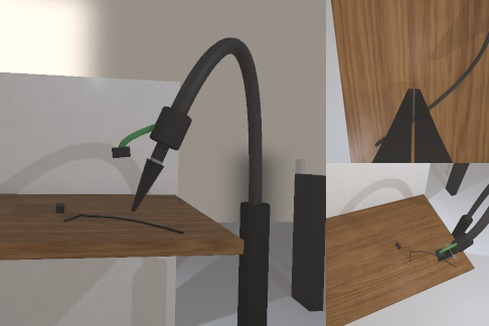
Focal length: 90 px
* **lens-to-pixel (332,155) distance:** 125 centimeters
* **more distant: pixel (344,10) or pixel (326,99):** Pixel (326,99)
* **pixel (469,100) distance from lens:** 15 centimeters
